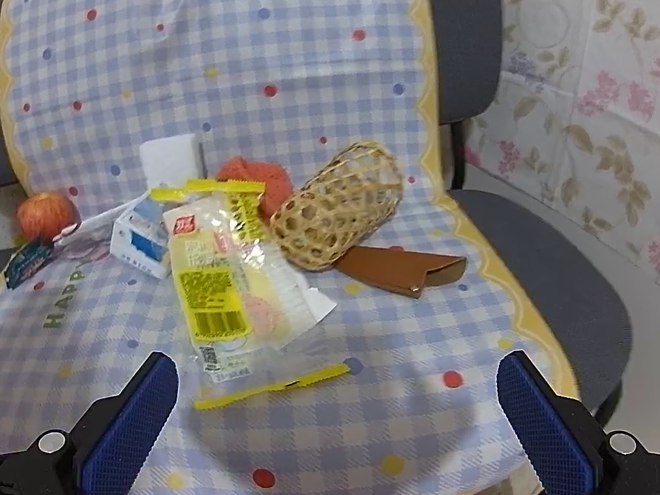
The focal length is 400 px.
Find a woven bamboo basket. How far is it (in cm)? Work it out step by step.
Pixel: (355, 194)
Endpoints: (313, 176), (364, 235)
Span in pixels = √((364 − 313)² + (235 − 176)²) = 78 px
Actual span ≈ 7.1 cm
Distance = focal length × actual span / span in pixels = 400 × 7.1 / 78 = 36.4 cm
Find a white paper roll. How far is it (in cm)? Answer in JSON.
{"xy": [173, 161], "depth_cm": 43.2}
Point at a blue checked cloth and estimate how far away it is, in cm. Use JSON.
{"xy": [192, 38], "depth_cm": 40.8}
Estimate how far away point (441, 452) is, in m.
0.232
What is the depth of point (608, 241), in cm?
48.5
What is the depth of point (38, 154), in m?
0.415
